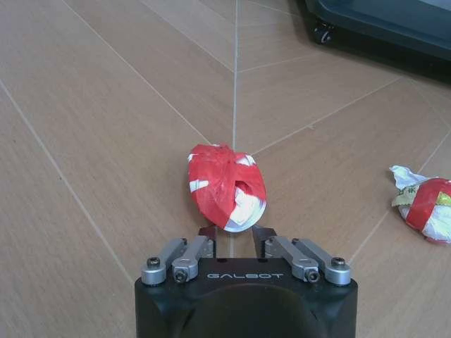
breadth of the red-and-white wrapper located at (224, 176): 6.0 centimetres
